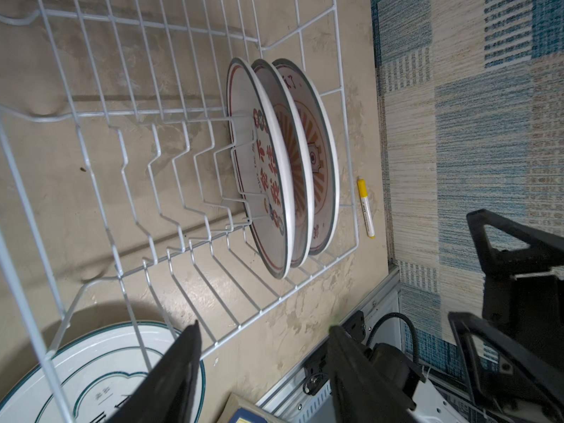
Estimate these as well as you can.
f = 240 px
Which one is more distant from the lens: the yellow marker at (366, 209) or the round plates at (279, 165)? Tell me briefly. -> The yellow marker is farther.
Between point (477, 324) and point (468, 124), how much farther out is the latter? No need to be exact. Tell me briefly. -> Point (468, 124) is farther by 355 millimeters.
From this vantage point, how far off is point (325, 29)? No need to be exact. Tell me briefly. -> The depth is 440 millimeters.
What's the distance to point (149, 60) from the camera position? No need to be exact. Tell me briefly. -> I'd say 248 millimeters.
